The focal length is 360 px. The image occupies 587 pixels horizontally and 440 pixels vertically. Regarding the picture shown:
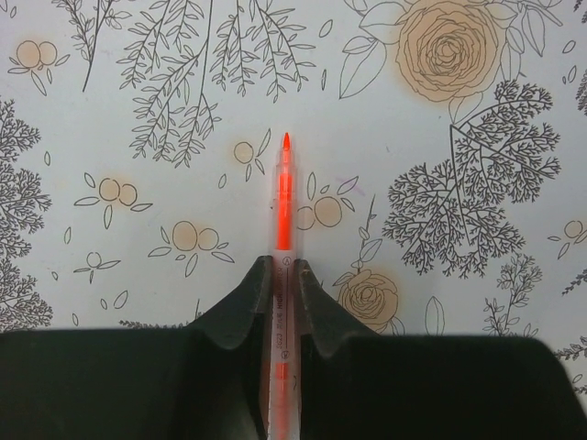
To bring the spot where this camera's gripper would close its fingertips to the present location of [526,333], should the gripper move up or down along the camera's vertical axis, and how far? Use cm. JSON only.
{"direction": "down", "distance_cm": 3.0}

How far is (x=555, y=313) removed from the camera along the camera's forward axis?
0.503ft

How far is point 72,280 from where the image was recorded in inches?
6.15

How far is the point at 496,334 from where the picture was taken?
0.505 ft

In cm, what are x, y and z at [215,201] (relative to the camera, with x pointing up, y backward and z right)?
(0.9, -14.9, -2.9)

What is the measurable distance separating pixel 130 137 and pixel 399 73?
0.362ft

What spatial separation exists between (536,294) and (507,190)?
4.8 centimetres

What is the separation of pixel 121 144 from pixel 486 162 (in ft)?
0.49

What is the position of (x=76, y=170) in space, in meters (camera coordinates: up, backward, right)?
(0.022, -0.149, -0.087)

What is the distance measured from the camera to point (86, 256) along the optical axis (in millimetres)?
154

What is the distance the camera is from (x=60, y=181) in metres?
0.15

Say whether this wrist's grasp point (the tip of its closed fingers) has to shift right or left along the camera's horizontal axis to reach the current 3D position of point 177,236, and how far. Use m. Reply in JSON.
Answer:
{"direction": "left", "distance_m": 0.045}

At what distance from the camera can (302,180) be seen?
0.15m

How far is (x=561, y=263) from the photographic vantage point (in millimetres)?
150

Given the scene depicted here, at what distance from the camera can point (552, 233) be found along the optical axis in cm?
14.8

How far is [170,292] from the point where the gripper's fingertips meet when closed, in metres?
0.05

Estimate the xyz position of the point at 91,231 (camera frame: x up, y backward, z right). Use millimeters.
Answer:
(-3, -152, -83)

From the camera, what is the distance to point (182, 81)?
14.2 centimetres

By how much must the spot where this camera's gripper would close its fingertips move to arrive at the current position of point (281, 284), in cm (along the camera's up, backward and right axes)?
(-0.8, -0.3, -0.1)

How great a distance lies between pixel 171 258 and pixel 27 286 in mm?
66

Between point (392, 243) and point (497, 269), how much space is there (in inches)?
1.84

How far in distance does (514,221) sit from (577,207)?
0.03m
